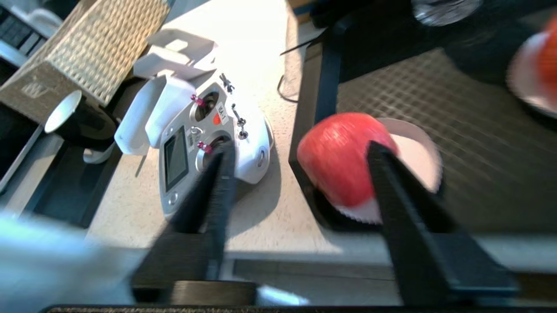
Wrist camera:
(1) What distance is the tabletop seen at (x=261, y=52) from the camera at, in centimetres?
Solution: That's 49.2 cm.
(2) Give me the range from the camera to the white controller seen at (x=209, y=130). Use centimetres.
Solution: Close to 34.5 cm.
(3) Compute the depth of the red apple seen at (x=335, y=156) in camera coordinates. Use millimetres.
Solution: 214 mm or so.
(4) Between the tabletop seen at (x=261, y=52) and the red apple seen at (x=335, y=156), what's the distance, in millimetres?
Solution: About 341 mm.
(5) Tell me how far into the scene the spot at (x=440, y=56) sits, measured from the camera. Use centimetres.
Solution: The spot at (x=440, y=56) sits about 29.9 cm away.
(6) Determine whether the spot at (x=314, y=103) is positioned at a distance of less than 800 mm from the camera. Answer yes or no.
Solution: Yes
